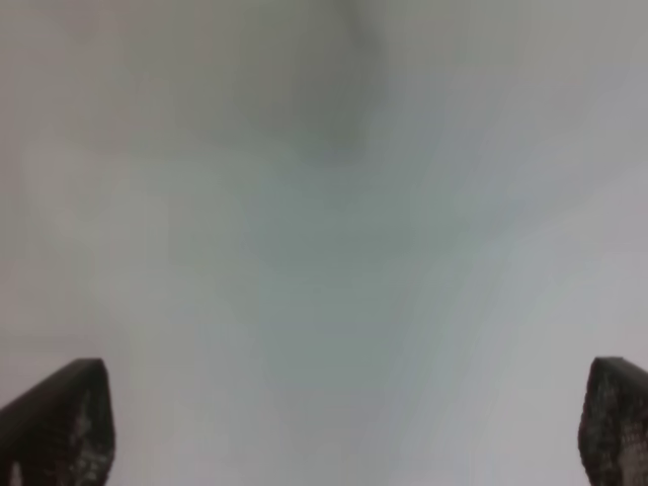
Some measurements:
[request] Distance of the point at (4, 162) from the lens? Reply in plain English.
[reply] The estimated depth of the point at (4, 162) from the camera is 26.3 cm.
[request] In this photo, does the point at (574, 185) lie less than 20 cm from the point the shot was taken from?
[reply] nope
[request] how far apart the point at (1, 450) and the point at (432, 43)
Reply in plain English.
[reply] Measured point to point, the point at (1, 450) and the point at (432, 43) are 20.3 cm apart.
